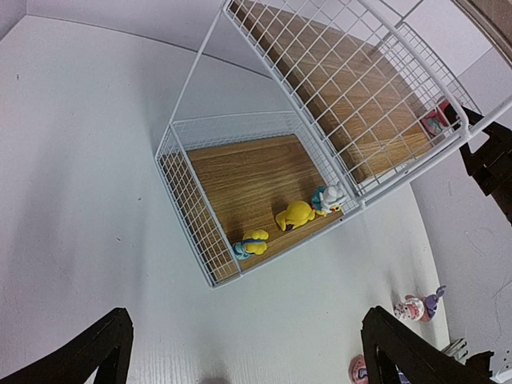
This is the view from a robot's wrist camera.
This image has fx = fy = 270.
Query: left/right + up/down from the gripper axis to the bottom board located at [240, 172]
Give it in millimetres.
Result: Go 14 mm left and 72 mm down.
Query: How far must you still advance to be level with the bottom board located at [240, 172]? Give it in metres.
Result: 0.335 m in the pointing direction.
